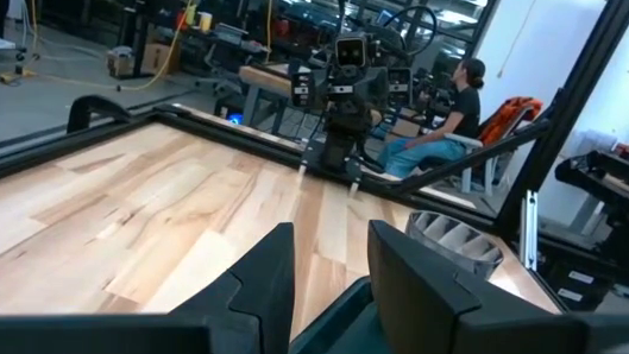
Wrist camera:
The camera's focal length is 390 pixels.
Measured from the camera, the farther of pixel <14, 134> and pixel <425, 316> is pixel <14, 134>.
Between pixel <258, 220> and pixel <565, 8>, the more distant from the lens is pixel <565, 8>.
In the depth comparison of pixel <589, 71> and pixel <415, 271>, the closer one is pixel <415, 271>.
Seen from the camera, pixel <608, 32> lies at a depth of 66.7 cm.
